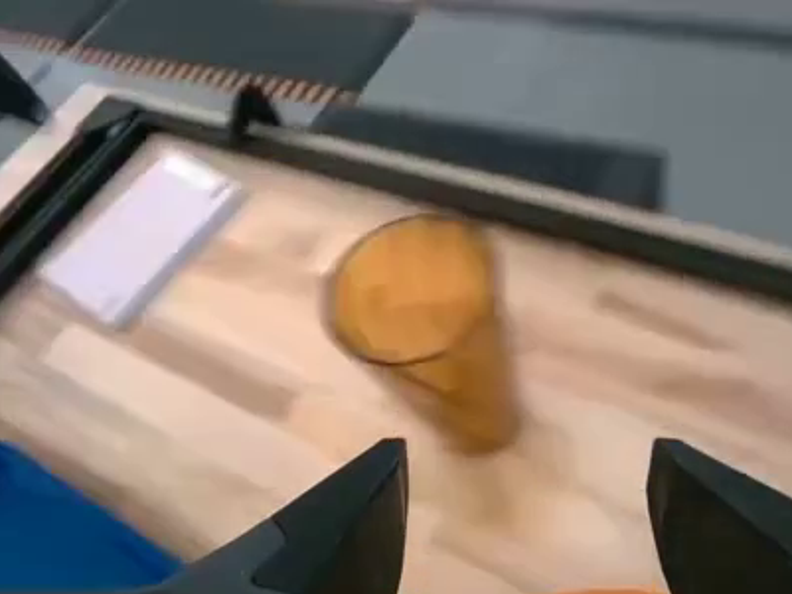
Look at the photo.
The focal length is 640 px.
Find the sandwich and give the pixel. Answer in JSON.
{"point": null}
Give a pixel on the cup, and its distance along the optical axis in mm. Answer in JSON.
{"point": [421, 314], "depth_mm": 354}
